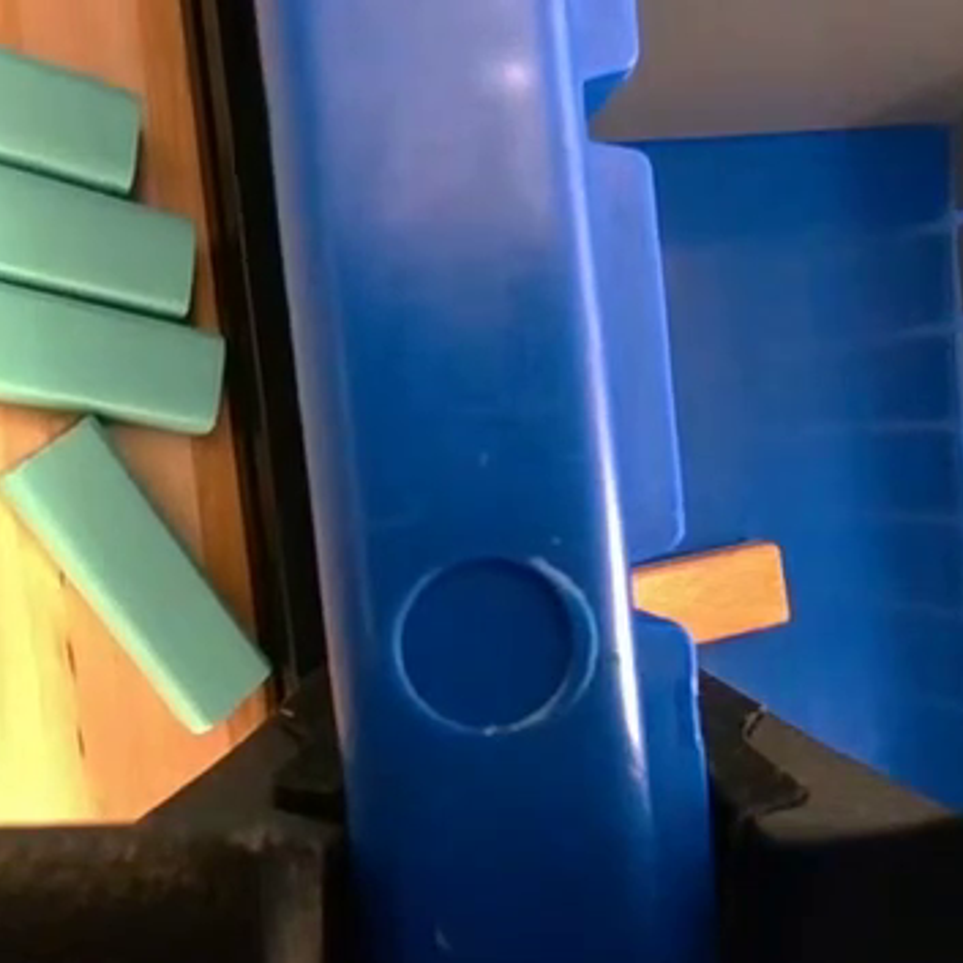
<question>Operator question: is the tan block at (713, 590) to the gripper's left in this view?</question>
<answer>No</answer>
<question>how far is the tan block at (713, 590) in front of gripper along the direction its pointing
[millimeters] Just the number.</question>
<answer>125</answer>
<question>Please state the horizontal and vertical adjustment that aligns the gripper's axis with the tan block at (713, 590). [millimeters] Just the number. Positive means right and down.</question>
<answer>75, 56</answer>
